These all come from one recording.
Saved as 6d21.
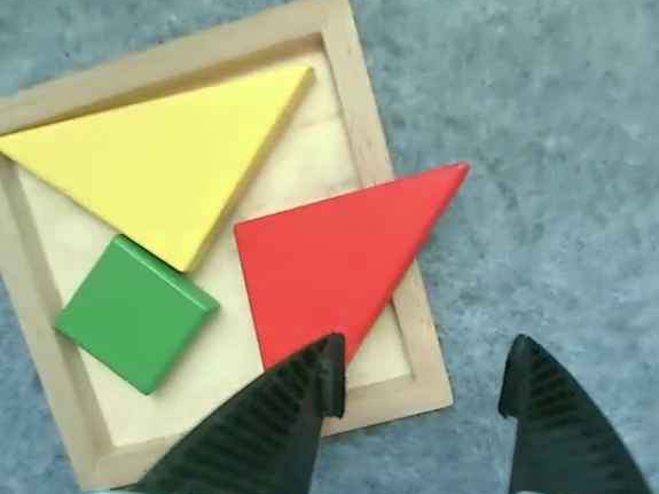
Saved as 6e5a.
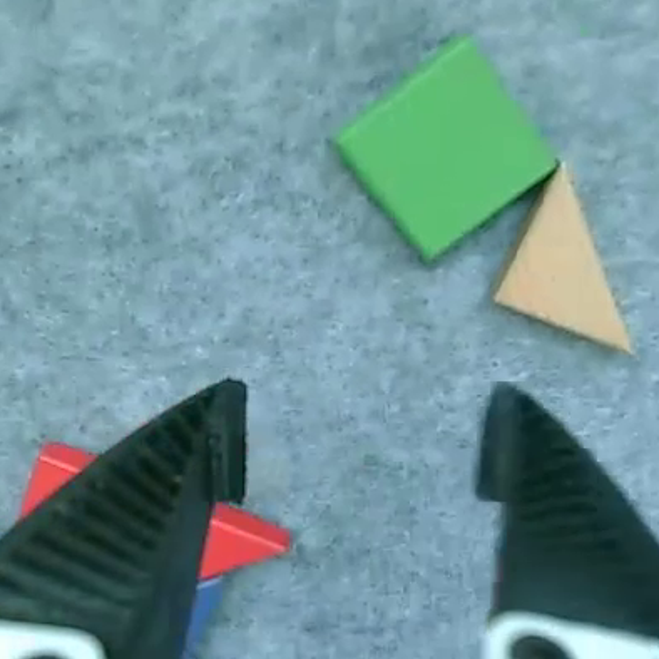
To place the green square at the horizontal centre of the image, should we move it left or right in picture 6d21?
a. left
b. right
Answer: b. right
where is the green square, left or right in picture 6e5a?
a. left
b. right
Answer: b. right
